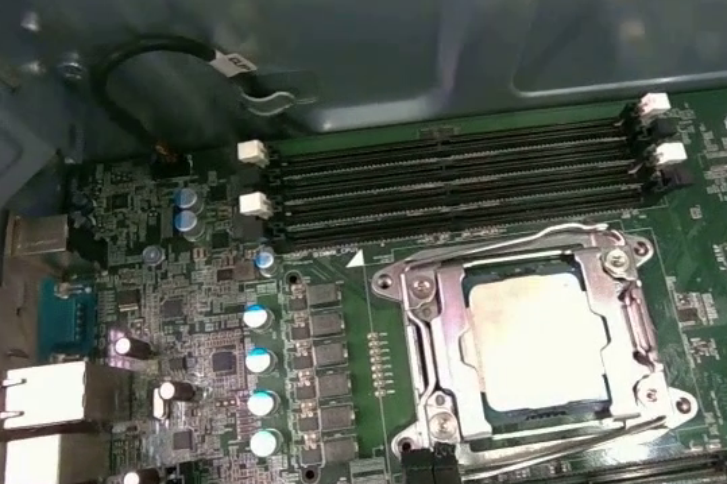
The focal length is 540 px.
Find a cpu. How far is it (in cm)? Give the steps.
Location: (534, 341)
Edge pixels: (473, 351), (606, 331)
Span in the image = sqrt((606 - 473)^2 + (351 - 331)^2) = 134 px
Real span: about 4.5 cm
Depth = focal length * real span / span in the image = 540 * 4.5 / 134 = 18.1 cm
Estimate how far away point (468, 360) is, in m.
0.177
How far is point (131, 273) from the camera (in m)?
0.192
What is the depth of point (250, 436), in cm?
17.6
